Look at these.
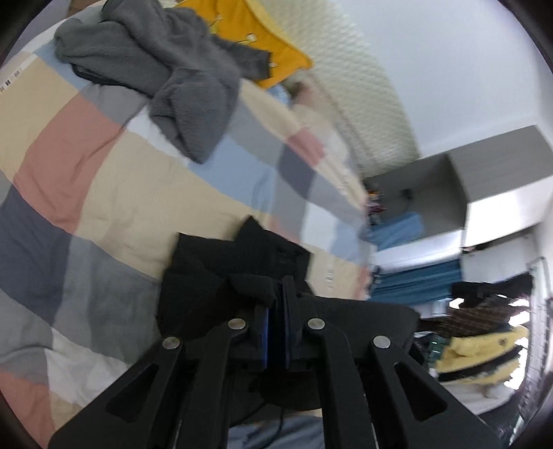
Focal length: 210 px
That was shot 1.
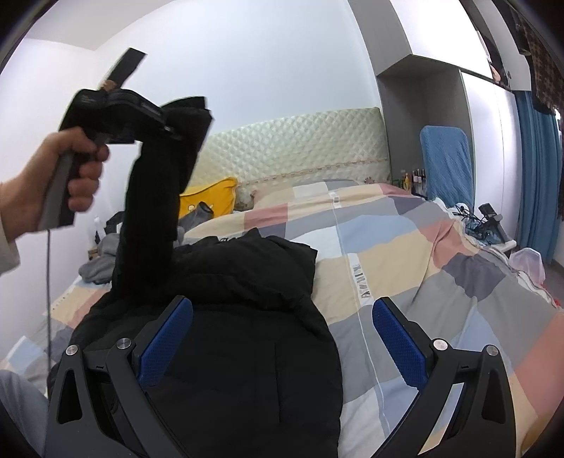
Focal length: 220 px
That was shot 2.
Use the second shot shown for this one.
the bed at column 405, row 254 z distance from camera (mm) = 477
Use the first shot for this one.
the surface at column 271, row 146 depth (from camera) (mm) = 634
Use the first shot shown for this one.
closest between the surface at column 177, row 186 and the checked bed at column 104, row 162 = checked bed at column 104, row 162
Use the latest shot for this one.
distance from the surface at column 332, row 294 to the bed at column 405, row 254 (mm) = 225
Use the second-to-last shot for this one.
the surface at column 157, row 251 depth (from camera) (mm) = 293
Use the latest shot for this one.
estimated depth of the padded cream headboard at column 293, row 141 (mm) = 1179
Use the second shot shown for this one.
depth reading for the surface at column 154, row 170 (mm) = 238
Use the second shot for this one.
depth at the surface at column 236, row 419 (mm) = 160
